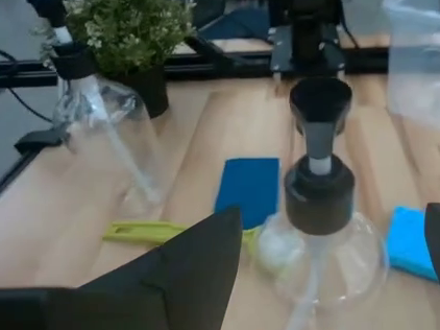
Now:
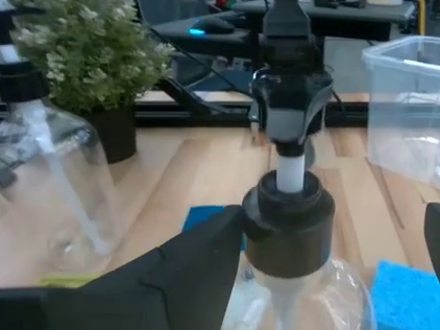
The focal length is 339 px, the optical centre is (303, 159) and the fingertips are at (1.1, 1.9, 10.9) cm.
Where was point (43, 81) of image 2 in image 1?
[94, 58]
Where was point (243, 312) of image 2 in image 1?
[286, 256]
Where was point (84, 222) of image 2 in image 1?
[138, 176]
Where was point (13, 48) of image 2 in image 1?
[65, 29]
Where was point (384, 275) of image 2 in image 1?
[399, 218]
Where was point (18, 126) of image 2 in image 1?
[78, 101]
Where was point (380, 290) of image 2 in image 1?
[395, 231]
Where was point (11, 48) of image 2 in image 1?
[65, 30]
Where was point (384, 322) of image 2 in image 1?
[398, 257]
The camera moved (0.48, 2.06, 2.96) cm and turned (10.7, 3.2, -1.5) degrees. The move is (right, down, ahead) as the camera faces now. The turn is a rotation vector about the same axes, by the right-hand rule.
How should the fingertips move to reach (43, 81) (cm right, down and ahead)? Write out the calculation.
In image 1: (94, 58)
Lens distortion: small
With the camera's turn undone = (94, 58) rotated by (-10.7, -3.2, 1.5) degrees = (78, 116)
Disparity in x = 78 − 43 = 35 px
Pixels from centre = 78 − 303 = -225 px
Depth = (focal length × move right − pixels from centre × move ahead) ÷ disparity = (339 × 0.48 − (-225) × 2.96) ÷ 35 = (162.72 − (-666)) ÷ 35 = 828.72 ÷ 35 = 23.7 cm
Right of the camera ≈ -18.5 cm
Down from the camera ≈ -5.5 cm
From the fingertips = (right, down, depth) − fingertips = (-18.5, -5.5, 23.7) − (1.1, 1.9, 10.9) = (-19.6, -7.4, 12.8) cm
Between the fingers? no
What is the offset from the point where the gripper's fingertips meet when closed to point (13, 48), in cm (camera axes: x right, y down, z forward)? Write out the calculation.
In image 1: (65, 29)
Lens distortion: small
With the camera's turn undone = (65, 29) rotated by (-10.7, -3.2, 1.5) degrees = (52, 88)
Disparity in y = 88 − 48 = 40 px
Pixels from centre = 88 − 159 = -71 px
Depth = (focal length × move down − pixels from centre × move ahead) ÷ disparity = (339 × 2.06 − (-71) × 2.96) ÷ 40 = (698.34 − (-210.16)) ÷ 40 = 908.5 ÷ 40 = 22.7 cm
Right of the camera ≈ -19.7 cm
Down from the camera ≈ -7.5 cm
From the fingertips = (right, down, depth) − fingertips = (-19.7, -7.5, 22.7) − (1.1, 1.9, 10.9) = (-20.8, -9.4, 11.8) cm
Between the fingers? no
